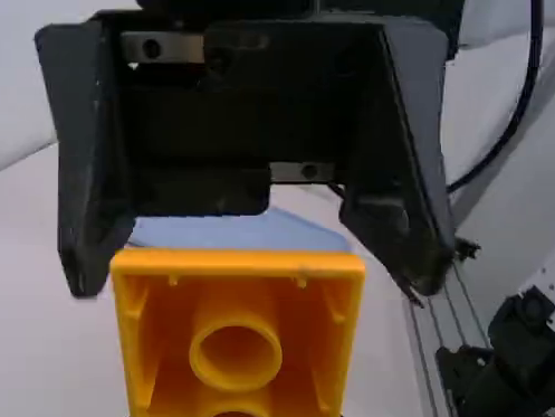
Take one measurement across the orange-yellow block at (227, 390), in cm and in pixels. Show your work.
True size ≈ 3.2 cm
Edges: (127, 390), (343, 390)
Apparent size = 343 - 127 = 216 px
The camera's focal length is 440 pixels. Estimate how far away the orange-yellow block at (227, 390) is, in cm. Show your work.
Depth = focal length × true size / apparent size = 440 × 3.2 / 216 = 6.5 cm
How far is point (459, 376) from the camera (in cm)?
55.0
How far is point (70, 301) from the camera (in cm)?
50.1
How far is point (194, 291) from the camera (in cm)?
6.2
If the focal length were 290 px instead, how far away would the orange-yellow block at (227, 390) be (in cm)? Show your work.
Depth = focal length × true size / apparent size = 290 × 3.2 / 216 = 4.3 cm
